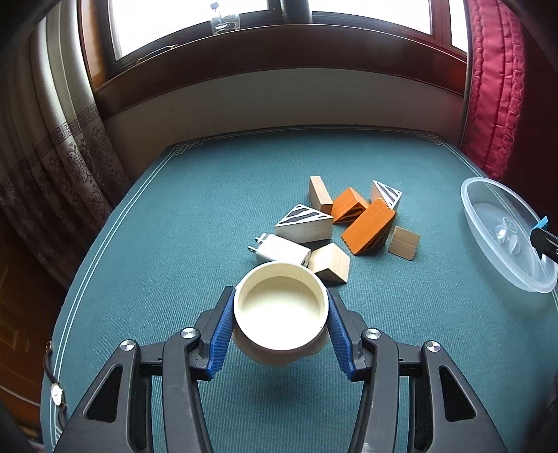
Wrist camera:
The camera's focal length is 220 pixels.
### Which is farther out, the white charger at (280, 250) or the cream cup at (279, 307)?
A) the cream cup
B) the white charger
B)

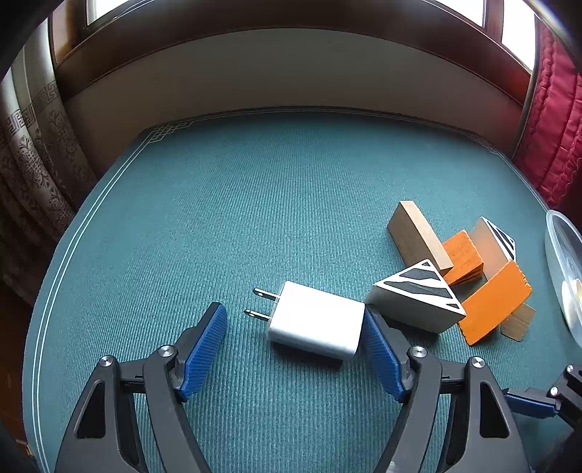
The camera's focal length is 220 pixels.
### Which is farther out, the spot at (354, 81) or the striped white wedge at (414, 298)?
A) the striped white wedge at (414, 298)
B) the spot at (354, 81)
B)

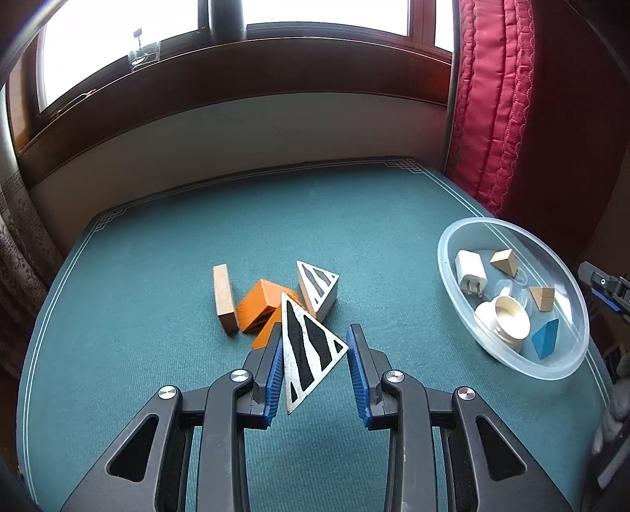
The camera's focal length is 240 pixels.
### Which is farther out, the black-and-white striped triangular block at (307, 351) or the spot at (169, 300)?
A) the black-and-white striped triangular block at (307, 351)
B) the spot at (169, 300)
B)

